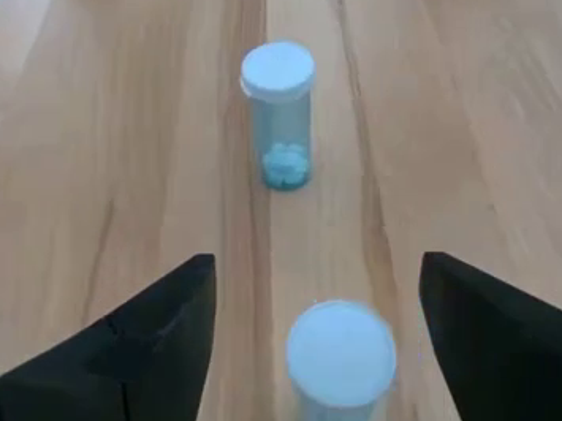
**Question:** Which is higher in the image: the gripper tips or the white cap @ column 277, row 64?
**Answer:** The white cap @ column 277, row 64

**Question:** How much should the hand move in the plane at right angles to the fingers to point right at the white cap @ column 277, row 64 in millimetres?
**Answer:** Left 7 mm, then up 32 mm

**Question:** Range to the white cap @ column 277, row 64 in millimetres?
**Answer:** 183 mm

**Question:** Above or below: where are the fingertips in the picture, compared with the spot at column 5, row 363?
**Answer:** Above

